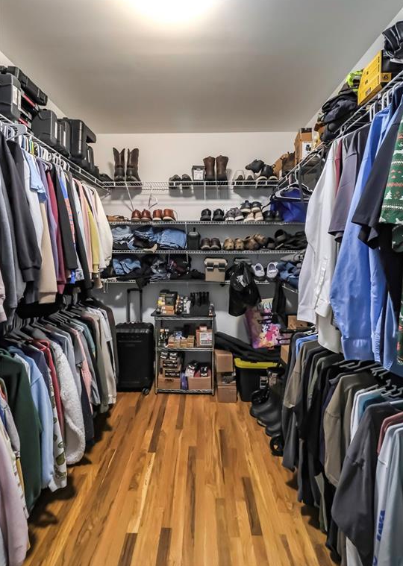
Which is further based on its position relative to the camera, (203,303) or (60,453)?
(203,303)

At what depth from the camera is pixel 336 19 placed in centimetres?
158

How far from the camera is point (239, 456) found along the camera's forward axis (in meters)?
1.85

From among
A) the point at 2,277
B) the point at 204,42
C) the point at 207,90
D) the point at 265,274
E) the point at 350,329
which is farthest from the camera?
the point at 265,274

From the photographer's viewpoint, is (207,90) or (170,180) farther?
(170,180)

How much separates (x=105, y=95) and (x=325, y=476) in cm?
308

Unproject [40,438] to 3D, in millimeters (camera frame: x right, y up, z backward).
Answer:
(-797, -772, -1317)

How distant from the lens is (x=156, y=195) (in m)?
3.07

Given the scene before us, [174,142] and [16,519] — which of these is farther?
[174,142]

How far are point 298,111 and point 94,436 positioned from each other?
3.40m

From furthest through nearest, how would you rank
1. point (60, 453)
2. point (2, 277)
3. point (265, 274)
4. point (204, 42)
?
point (265, 274)
point (204, 42)
point (60, 453)
point (2, 277)

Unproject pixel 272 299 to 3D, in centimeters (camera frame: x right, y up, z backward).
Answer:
(77, -18, -290)

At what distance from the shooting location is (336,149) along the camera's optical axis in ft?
3.96

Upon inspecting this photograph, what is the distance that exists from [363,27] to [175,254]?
223cm

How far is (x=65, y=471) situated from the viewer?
1.44 metres

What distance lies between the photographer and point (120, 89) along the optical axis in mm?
2223

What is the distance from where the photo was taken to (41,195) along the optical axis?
56.7 inches

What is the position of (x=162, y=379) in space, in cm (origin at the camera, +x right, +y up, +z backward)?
(-40, -99, -270)

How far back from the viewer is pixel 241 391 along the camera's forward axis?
262 cm

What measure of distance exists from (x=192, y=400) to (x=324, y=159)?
231 centimetres

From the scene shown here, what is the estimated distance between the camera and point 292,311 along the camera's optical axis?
300 cm

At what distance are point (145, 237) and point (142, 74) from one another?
1368mm

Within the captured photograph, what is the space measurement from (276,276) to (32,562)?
2.49 metres
